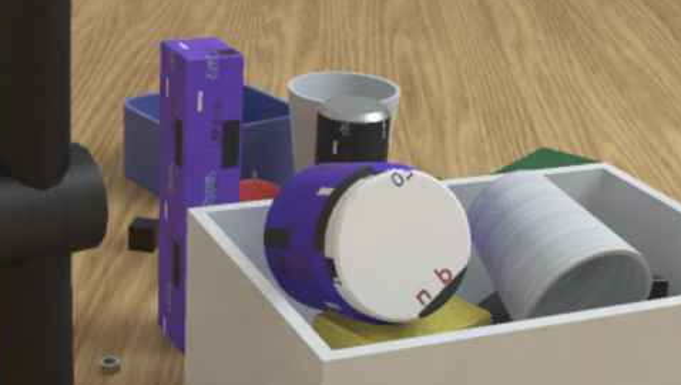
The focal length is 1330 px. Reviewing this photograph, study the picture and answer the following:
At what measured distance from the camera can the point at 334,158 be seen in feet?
3.115

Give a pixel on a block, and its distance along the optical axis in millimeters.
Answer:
(143, 234), 1018 millimeters

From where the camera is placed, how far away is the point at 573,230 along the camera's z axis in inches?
28.54

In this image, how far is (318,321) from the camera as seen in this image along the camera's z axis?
713 mm

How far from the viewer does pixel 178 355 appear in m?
0.871

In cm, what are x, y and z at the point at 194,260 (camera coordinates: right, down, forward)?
(-8.7, 4.0, 79.1)

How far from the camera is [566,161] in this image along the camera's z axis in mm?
1183

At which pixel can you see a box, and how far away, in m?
(194, 156), 0.826 m

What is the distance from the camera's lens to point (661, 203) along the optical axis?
0.853 metres

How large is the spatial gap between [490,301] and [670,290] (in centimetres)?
12.1

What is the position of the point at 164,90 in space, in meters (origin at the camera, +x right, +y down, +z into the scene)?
(-0.112, -0.065, 0.842)

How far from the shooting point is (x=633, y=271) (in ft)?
2.457

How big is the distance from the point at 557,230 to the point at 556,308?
69 mm

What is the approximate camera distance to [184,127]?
2.683 feet
